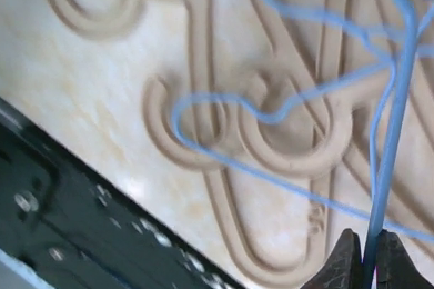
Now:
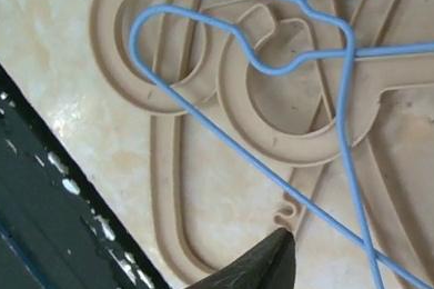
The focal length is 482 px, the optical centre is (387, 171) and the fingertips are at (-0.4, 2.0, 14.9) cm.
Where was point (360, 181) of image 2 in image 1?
[359, 175]
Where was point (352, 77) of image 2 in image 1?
[328, 105]
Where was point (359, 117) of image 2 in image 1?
[341, 131]
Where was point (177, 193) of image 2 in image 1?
[237, 224]
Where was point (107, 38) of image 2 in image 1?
[159, 129]
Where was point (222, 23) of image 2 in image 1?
[232, 99]
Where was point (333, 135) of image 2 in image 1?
[329, 148]
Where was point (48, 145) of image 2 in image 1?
[139, 214]
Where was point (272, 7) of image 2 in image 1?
[261, 74]
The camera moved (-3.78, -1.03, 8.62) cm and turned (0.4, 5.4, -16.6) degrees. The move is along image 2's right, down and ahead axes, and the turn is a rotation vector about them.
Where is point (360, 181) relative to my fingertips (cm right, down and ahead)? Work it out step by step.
Same point in image 1: (359, 175)
Lens distortion: small
With the camera's turn undone = (359, 175) rotated by (-0.4, -5.4, 16.6) degrees = (313, 164)
Parallax in x = 313 - 360 = -47 px
Pixels from centre = 313 - 387 = -74 px
Depth = (focal length * move right - pixels from centre * move ahead) / parallax = (482 * (-3.78) - (-74) * 8.62) / (-47) = (-1821.96 - (-637.88)) / (-47) = -1184.08 / (-47) = 25.2 cm
Right of the camera = (x - centre x) * depth / focal length = (360 - 387) * 25.2 / 482 = -1.4 cm
Down from the camera = (y - centre y) * depth / focal length = (181 - 171) * 25.2 / 482 = 0.5 cm
Offset = (right, down, depth) - fingertips = (-1.4, 0.5, 25.2) - (-0.4, 2.0, 14.9) = (-1.0, -1.5, 10.3) cm
Would the fingertips close on that exact spot? no
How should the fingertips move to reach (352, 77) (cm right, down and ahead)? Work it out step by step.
Same point in image 1: (328, 105)
Lens distortion: small
With the camera's turn undone = (328, 105) rotated by (-0.4, -5.4, 16.6) degrees = (303, 87)
Parallax in x = 303 - 352 = -49 px
Pixels from centre = 303 - 387 = -84 px
Depth = (focal length * move right - pixels from centre * move ahead) / parallax = (482 * (-3.78) - (-84) * 8.62) / (-49) = (-1821.96 - (-724.08)) / (-49) = -1097.88 / (-49) = 22.4 cm
Right of the camera = (x - centre x) * depth / focal length = (352 - 387) * 22.4 / 482 = -1.6 cm
Down from the camera = (y - centre y) * depth / focal length = (77 - 171) * 22.4 / 482 = -4.4 cm
Offset = (right, down, depth) - fingertips = (-1.6, -4.4, 22.4) - (-0.4, 2.0, 14.9) = (-1.2, -6.4, 7.5) cm
Would the fingertips close on that exact spot? no
